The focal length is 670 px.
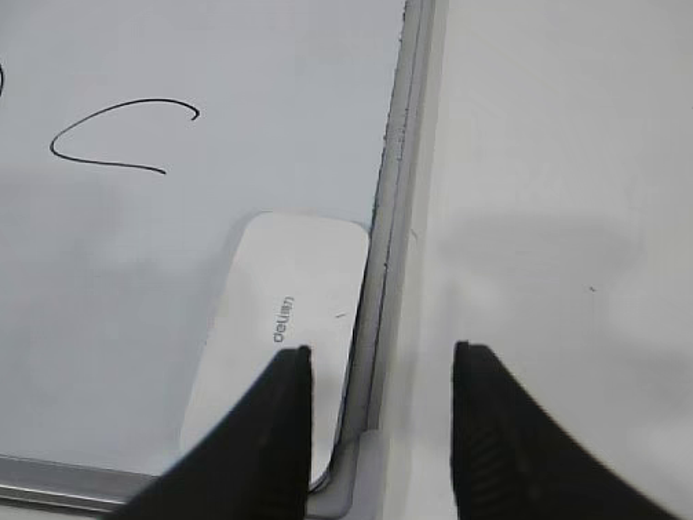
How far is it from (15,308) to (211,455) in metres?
0.298

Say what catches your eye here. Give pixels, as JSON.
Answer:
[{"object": "eraser", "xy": [280, 342]}]

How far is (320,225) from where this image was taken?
340 millimetres

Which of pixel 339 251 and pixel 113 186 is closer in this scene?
pixel 339 251

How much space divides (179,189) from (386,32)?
0.183 m

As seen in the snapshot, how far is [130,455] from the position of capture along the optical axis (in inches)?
11.91

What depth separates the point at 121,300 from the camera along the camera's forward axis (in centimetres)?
34.6

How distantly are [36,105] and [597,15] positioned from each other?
38.4 cm

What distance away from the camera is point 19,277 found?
35.4 centimetres

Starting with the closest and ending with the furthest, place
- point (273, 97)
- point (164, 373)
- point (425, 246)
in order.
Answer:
point (164, 373) → point (425, 246) → point (273, 97)

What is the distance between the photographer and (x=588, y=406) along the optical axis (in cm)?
32.3

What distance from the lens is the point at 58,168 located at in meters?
0.394

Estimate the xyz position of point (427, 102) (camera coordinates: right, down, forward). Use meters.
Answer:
(0.053, -0.102, 0.433)

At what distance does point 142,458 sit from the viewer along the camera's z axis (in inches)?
11.86

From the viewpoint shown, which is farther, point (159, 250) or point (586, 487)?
point (159, 250)

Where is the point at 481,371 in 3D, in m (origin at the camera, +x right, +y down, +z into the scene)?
(0.021, 0.017, 0.104)

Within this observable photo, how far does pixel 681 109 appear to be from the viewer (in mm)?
431
